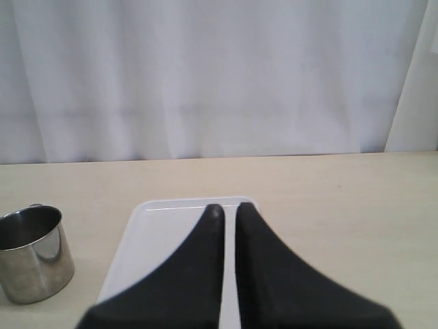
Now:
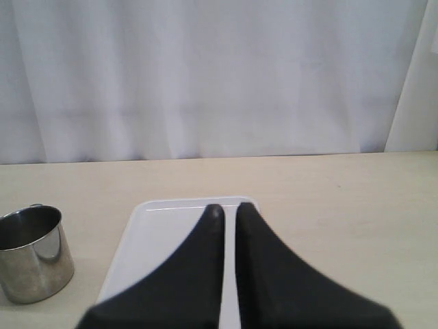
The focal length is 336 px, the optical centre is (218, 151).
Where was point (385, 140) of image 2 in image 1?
[385, 140]
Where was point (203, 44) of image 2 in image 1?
[203, 44]
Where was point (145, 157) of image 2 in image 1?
[145, 157]
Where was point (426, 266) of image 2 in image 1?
[427, 266]
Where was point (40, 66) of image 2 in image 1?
[40, 66]
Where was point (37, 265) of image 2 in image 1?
[37, 265]
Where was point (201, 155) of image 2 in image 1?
[201, 155]
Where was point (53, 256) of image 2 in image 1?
[53, 256]
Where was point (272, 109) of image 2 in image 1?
[272, 109]
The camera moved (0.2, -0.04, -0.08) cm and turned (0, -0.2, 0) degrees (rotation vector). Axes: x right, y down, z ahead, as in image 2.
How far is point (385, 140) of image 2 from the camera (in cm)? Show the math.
In image 1: (385, 140)
Lens distortion: small
Without the rotation = (385, 140) rotated by (0, 0.2, 0) degrees = (386, 140)
Shift in x = 386 - 385 = 1 px, too small to triangulate
Estimated depth ≈ 73.3 cm
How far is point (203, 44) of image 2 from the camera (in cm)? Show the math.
In image 1: (203, 44)
Lens distortion: small
Without the rotation = (203, 44) rotated by (0, 0.2, 0) degrees = (204, 44)
Shift in x = 204 - 203 = 1 px, too small to triangulate
Estimated depth ≈ 63.3 cm
